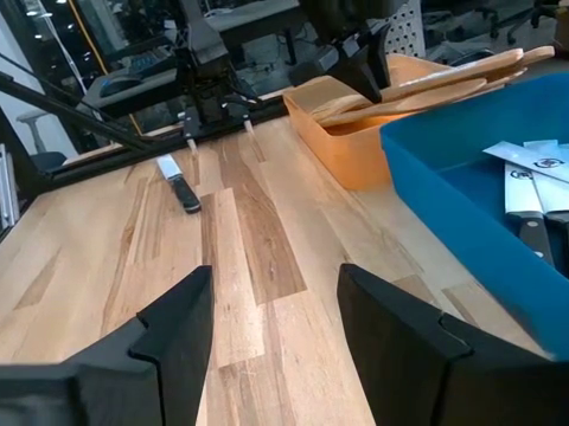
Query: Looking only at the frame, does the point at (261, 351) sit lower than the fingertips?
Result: yes
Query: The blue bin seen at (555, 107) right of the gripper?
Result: yes
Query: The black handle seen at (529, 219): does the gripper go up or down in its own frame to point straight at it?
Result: down
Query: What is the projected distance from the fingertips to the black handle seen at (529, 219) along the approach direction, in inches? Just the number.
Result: 7
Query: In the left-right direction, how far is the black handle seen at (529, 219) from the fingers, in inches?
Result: right 8
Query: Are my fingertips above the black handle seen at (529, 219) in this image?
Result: no
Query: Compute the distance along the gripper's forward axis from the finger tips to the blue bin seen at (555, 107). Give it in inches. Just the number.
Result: 11
